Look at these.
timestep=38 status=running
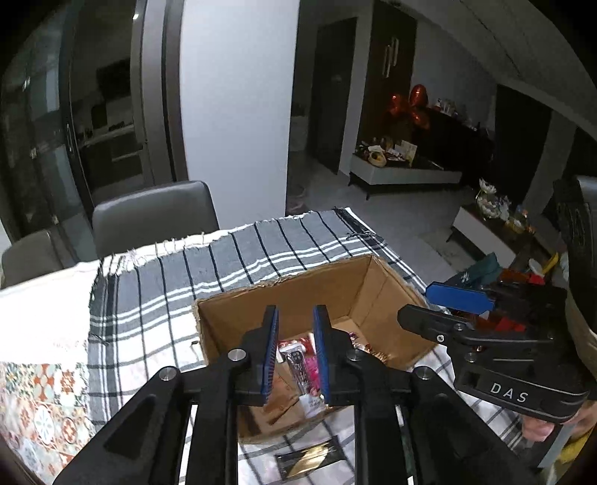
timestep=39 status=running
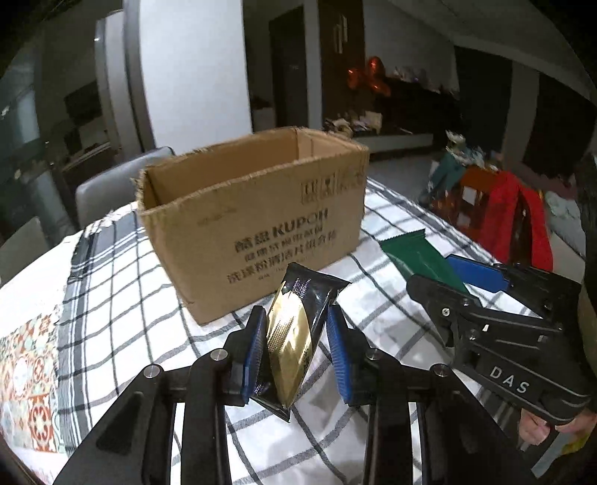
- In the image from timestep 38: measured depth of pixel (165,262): 18.1 in
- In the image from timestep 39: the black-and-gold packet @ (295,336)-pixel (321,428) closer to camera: the black-and-gold packet @ (295,336)
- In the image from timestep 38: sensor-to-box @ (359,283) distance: 12.9 in
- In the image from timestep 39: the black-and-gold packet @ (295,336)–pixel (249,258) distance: 4.7 in
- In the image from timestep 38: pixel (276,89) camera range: 39.1 in
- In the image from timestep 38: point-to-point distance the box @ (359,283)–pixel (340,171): 106.1 in
